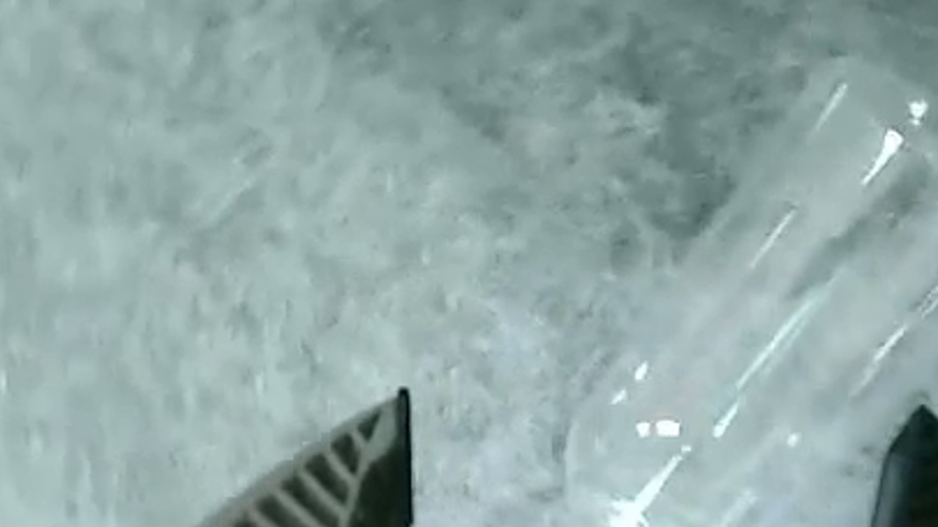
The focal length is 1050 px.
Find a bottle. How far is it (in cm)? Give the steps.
Pixel: (881, 223)
Opposite edges: (675, 274), (869, 441)
Apparent span = √((869 - 675)² + (441 - 274)²) = 256 px
Physical span ≈ 4.6 cm
Distance from the camera = focal length · physical span / apparent span = 1050 · 4.6 / 256 = 18.9 cm
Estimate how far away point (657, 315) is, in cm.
18.6
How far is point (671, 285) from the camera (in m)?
0.18
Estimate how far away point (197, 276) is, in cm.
20.5
